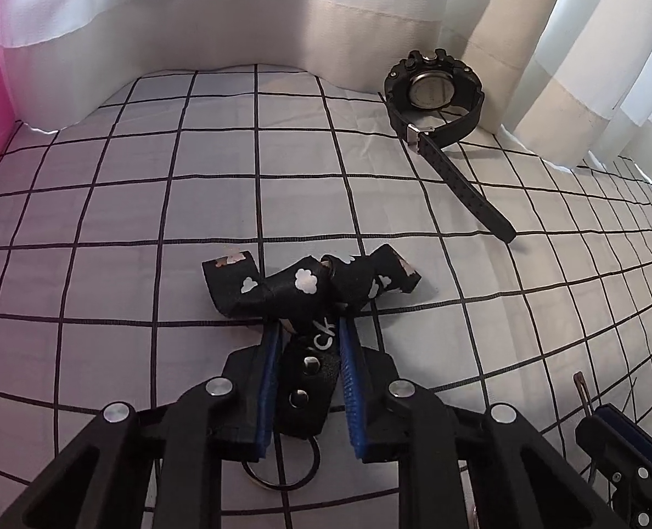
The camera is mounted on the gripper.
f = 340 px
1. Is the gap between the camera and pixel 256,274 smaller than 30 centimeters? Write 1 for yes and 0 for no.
1
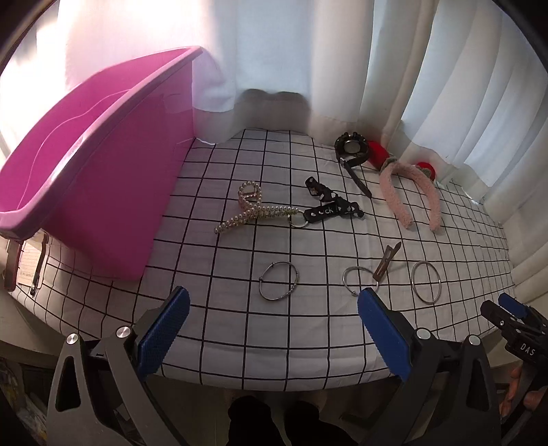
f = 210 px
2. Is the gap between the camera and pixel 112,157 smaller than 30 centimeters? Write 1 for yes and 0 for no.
1
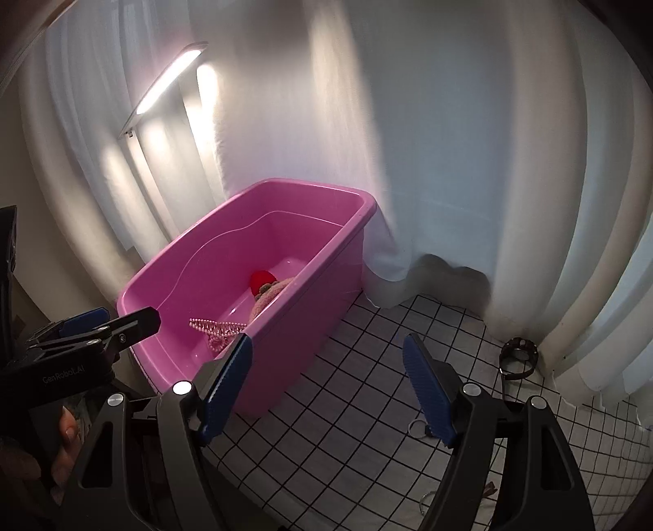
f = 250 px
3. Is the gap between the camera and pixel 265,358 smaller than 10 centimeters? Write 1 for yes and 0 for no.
0
